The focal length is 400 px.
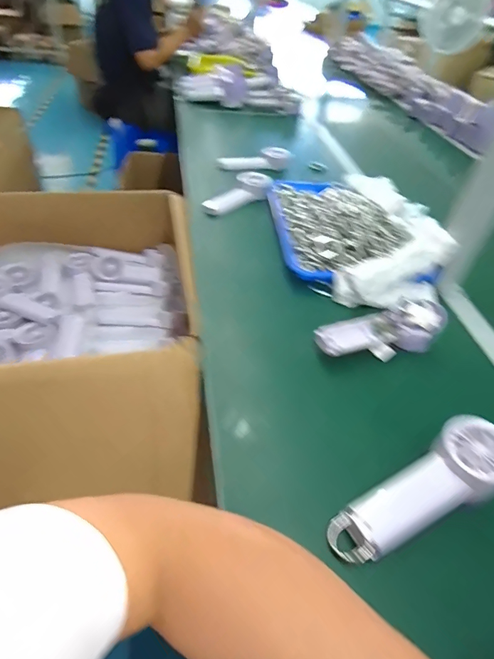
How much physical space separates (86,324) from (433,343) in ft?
1.966

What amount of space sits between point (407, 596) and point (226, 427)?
0.289m

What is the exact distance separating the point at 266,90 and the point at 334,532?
1526 mm

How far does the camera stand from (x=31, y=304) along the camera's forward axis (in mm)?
794

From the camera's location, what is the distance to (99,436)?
0.519m

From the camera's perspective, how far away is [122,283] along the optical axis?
857 mm

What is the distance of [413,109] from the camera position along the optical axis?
1.478 m

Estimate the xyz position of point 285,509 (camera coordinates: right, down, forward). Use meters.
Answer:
(0.053, 0.248, 0.549)

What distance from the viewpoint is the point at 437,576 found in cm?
43.8

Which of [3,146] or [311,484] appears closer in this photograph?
[311,484]

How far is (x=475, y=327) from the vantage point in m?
0.624

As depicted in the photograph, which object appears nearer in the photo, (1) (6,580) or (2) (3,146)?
(1) (6,580)

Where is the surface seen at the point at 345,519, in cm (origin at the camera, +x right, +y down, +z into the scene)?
(9.1, 17.5, 36.8)

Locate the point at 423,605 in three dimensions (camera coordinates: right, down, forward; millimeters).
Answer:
(188, 294, 425)

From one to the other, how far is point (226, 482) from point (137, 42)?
5.960 feet

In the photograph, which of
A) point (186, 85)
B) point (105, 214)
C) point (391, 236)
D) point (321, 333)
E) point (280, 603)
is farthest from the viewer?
point (186, 85)

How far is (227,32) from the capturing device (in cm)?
220.3

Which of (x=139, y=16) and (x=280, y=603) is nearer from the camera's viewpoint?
(x=280, y=603)

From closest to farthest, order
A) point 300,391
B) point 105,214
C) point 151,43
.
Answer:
point 300,391
point 105,214
point 151,43

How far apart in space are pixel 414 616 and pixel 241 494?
0.240 m

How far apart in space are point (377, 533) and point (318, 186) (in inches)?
28.69

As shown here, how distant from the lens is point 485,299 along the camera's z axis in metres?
1.216

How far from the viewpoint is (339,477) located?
551 mm
